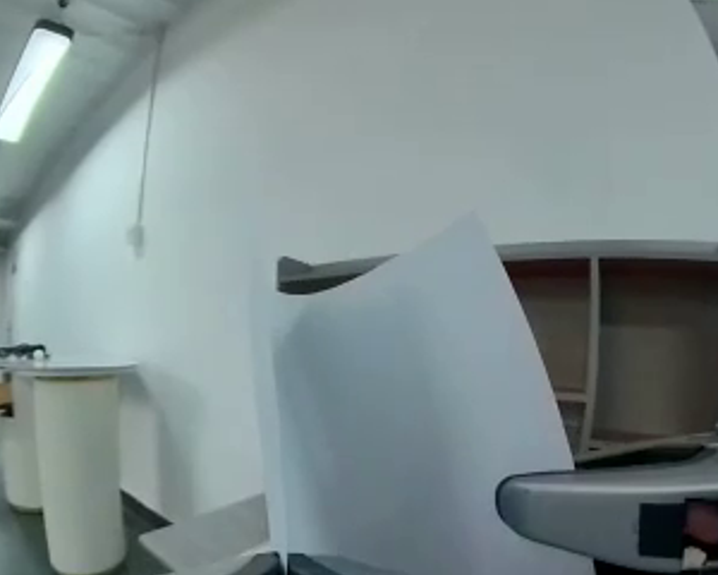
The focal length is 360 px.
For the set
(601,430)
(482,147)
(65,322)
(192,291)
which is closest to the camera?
(601,430)

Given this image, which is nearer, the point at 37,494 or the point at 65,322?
the point at 37,494

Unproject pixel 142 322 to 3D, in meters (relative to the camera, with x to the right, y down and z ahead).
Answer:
(-0.937, 0.121, 1.395)

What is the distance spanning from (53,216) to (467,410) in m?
3.429

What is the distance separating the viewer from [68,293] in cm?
198.7

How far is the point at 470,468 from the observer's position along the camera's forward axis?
150 millimetres

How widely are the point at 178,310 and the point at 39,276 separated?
2.434 meters

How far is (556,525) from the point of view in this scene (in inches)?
4.74

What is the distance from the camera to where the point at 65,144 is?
2.466m

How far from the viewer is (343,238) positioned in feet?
3.087

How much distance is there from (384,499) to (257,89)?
4.524ft

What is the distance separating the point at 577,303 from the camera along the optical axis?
655mm

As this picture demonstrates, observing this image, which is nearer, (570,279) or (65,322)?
(570,279)

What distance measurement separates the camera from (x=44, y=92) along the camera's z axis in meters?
1.890

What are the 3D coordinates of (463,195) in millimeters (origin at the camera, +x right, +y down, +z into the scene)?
(224, -200, 805)

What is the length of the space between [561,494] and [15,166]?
4.335 meters

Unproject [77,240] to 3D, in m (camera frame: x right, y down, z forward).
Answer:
(-1.813, -0.403, 1.979)

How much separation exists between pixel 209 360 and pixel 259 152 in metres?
0.717

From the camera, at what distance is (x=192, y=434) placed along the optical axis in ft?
3.695

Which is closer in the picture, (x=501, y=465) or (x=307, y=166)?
(x=501, y=465)

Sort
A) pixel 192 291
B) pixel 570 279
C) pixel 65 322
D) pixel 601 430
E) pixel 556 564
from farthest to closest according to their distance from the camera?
pixel 65 322 → pixel 192 291 → pixel 570 279 → pixel 601 430 → pixel 556 564

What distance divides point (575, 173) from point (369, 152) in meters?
0.475

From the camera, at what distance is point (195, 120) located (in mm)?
1400
